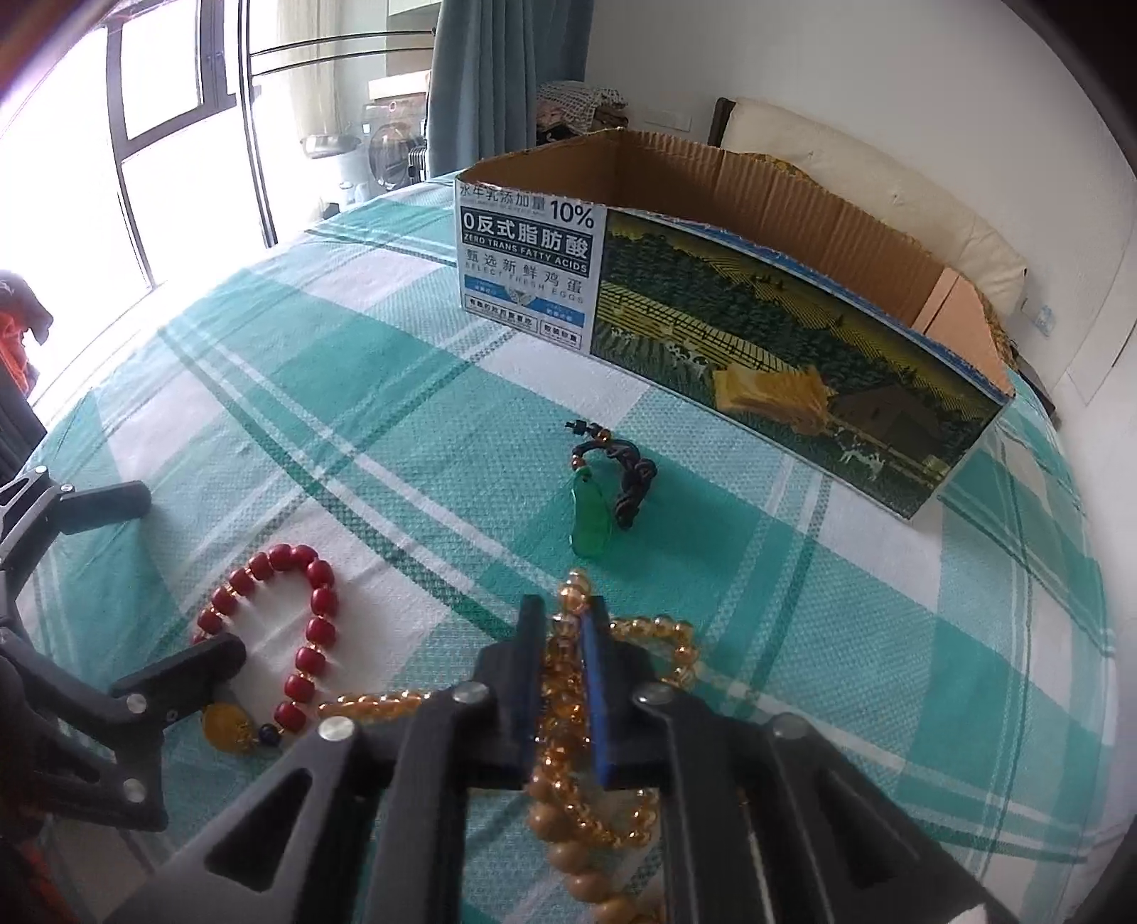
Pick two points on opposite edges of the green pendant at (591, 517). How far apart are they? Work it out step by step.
Physical span ~ 2.9 cm
Edges: (590, 558), (592, 478)
Span in pixels = sqrt((592 - 590)**2 + (558 - 478)**2) = 80 px
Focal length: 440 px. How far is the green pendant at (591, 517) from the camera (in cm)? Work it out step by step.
Distance = focal length * physical span / span in pixels = 440 * 2.9 / 80 = 15.9 cm
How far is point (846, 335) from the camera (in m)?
0.131
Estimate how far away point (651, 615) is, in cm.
13.7
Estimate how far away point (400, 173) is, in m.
1.685
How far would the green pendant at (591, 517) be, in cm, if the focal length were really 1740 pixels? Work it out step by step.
Distance = focal length * physical span / span in pixels = 1740 * 2.9 / 80 = 63.1 cm
